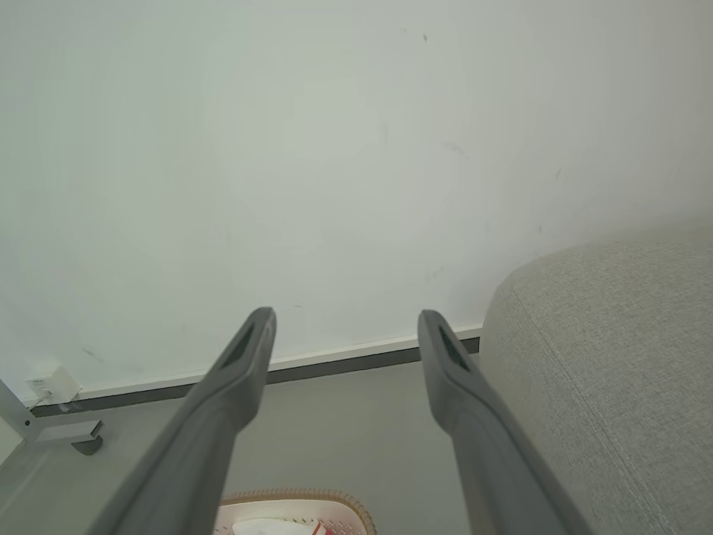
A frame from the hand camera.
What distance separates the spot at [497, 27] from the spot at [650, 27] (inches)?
Approximately 8.6 in.
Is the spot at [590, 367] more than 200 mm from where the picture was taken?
Yes.
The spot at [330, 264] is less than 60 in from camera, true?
Yes.
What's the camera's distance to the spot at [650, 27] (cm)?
Approximately 51.9 cm.
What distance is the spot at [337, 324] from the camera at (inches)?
Approximately 30.9 in.
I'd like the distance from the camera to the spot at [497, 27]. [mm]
Approximately 532 mm.
